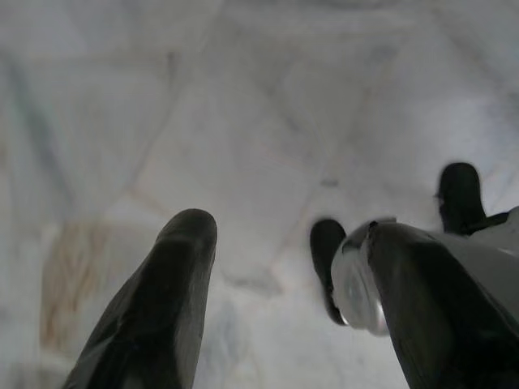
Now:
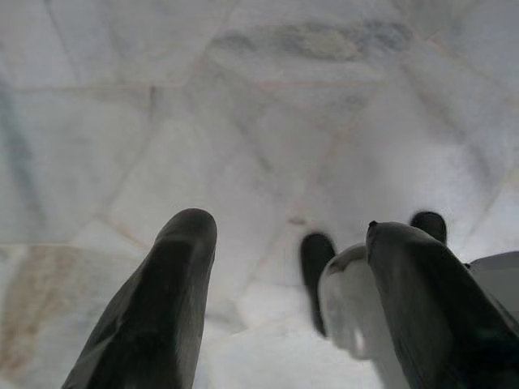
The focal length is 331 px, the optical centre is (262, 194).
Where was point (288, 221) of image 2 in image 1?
[319, 184]
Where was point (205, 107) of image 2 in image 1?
[226, 69]
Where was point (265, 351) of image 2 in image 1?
[303, 313]
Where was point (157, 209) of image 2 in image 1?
[185, 179]
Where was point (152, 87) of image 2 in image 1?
[170, 53]
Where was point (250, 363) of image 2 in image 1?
[288, 325]
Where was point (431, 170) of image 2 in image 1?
[466, 121]
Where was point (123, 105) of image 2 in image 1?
[140, 73]
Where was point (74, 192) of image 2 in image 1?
[98, 167]
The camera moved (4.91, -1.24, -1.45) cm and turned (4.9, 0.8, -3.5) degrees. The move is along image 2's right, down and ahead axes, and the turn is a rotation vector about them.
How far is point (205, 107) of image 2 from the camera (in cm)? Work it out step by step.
In image 1: (226, 69)
Lens distortion: small
Without the rotation = (226, 69) rotated by (-4.9, -0.8, 3.5) degrees = (229, 98)
Disparity in x = 229 − 205 = 24 px
Pixels from centre = 229 − 262 = -33 px
Depth = (focal length × move right − pixels from centre × move ahead) ÷ disparity = (331 × 4.91 − (-33) × (-1.45)) ÷ 24 = (1625.21 − 47.85) ÷ 24 = 1577.36 ÷ 24 = 65.7 cm
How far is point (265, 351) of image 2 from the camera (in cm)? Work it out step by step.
In image 1: (303, 313)
Lens distortion: small
Without the rotation = (303, 313) rotated by (-4.9, -0.8, 3.5) degrees = (291, 348)
Disparity in x = 291 − 265 = 26 px
Pixels from centre = 291 − 262 = 29 px
Depth = (focal length × move right − pixels from centre × move ahead) ÷ disparity = (331 × 4.91 − 29 × (-1.45)) ÷ 26 = (1625.21 − (-42.05)) ÷ 26 = 1667.26 ÷ 26 = 64.1 cm
